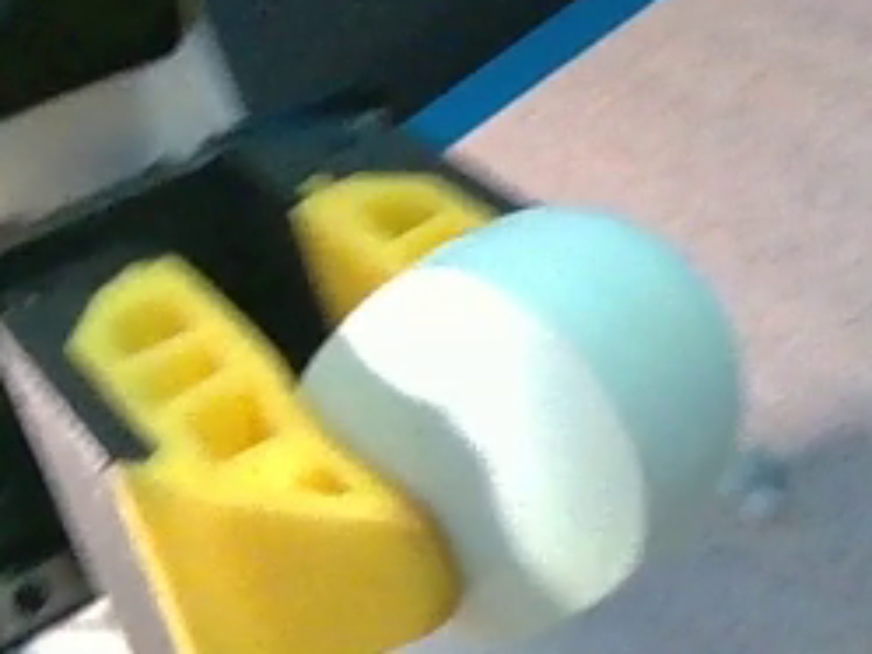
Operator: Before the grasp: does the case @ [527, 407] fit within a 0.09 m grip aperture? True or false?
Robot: true
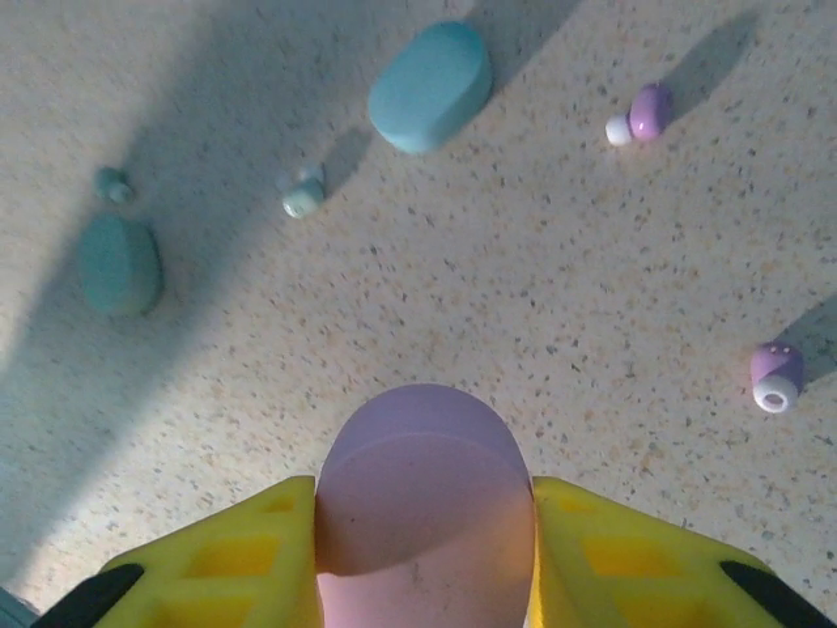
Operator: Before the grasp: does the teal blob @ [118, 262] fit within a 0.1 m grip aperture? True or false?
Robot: true
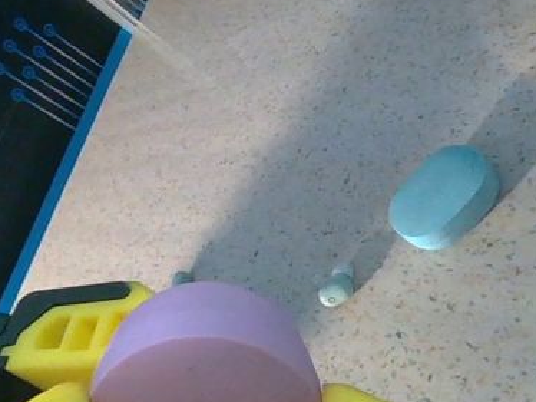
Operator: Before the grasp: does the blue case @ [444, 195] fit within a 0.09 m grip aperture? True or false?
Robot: true
